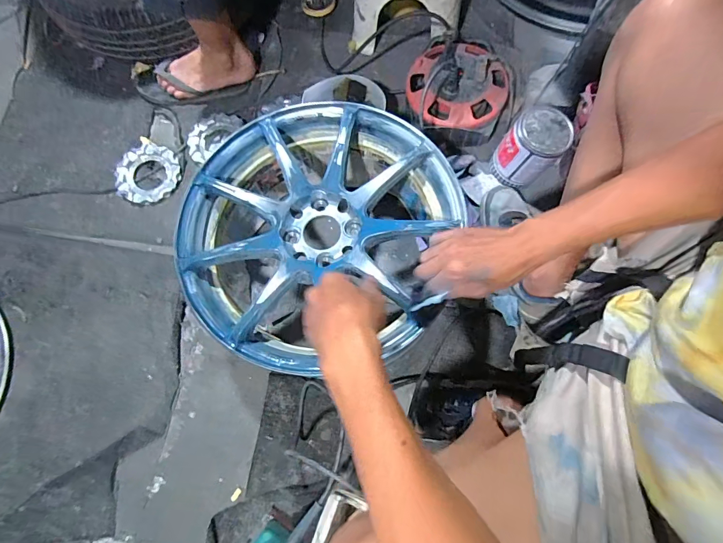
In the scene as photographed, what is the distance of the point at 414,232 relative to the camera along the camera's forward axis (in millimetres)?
554

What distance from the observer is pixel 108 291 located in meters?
0.768

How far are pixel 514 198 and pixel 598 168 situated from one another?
0.220 meters

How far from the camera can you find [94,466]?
26.75 inches

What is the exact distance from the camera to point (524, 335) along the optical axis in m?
0.695

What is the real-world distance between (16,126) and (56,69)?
0.174 m

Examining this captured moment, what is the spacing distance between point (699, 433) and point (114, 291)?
2.919ft

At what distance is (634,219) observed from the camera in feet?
1.197

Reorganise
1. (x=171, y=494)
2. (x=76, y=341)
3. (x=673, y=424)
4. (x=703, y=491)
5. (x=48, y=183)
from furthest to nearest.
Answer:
(x=48, y=183), (x=76, y=341), (x=171, y=494), (x=673, y=424), (x=703, y=491)

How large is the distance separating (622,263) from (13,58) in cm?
133.9

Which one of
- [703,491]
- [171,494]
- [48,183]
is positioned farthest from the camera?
[48,183]

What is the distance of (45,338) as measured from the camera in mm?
748

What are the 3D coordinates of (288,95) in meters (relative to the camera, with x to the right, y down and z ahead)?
(-0.166, -0.397, 0.860)

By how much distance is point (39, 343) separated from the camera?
74.5cm

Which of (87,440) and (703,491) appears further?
(87,440)

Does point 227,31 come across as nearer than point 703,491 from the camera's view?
No

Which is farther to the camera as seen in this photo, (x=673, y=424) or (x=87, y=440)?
(x=87, y=440)

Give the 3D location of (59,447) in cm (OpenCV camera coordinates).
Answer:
(-55.5, 32.4, 69.8)

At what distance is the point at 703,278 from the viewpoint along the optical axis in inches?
13.66

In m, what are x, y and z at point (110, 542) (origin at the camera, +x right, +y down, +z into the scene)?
(-0.431, 0.465, 0.652)

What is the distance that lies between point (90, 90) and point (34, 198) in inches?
11.72

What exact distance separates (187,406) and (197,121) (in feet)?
1.987

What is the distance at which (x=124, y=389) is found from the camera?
2.332 ft
